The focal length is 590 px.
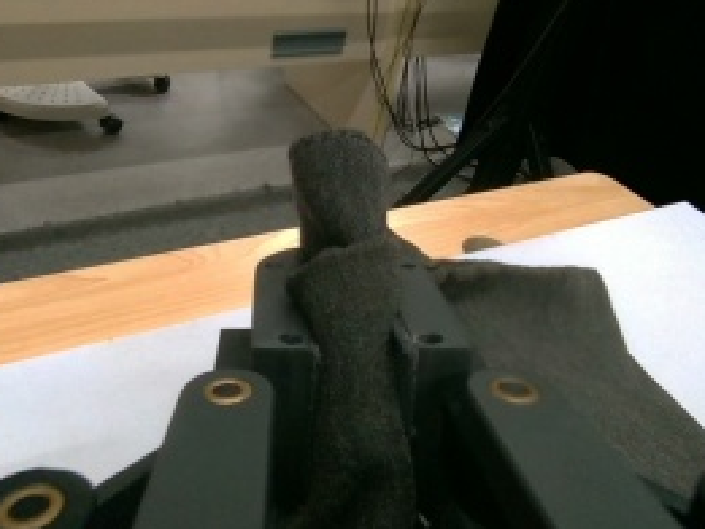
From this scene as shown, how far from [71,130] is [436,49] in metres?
1.09

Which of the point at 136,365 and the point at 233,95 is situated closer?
the point at 136,365

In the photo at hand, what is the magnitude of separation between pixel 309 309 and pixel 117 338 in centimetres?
31.2

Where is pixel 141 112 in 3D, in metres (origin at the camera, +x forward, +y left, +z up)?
(1.801, 0.675, 0.490)

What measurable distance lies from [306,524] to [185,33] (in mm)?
1398

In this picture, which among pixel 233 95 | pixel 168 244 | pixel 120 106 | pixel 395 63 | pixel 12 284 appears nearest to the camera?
pixel 12 284

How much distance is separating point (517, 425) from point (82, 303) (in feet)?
1.30

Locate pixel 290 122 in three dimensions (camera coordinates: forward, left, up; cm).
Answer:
(193.6, 21.0, 47.1)

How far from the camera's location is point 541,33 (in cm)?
139.9

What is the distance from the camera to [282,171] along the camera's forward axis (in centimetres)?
168.8

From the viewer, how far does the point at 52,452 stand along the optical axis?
0.30m

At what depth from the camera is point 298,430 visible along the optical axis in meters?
0.08

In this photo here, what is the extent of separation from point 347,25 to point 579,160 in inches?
27.88

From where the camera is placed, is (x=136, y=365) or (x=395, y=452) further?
(x=136, y=365)

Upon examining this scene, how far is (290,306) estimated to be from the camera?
9.4cm

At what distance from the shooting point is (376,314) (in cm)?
9.1

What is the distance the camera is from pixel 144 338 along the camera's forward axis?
369 mm

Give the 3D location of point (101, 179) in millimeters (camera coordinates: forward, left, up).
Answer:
(1485, 670, 227)

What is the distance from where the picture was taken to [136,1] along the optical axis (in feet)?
3.93

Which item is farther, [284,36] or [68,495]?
[284,36]

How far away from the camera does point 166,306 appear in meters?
0.42

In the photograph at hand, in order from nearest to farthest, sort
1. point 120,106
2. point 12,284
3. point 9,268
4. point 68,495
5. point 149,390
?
1. point 68,495
2. point 149,390
3. point 12,284
4. point 9,268
5. point 120,106

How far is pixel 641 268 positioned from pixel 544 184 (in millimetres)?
163
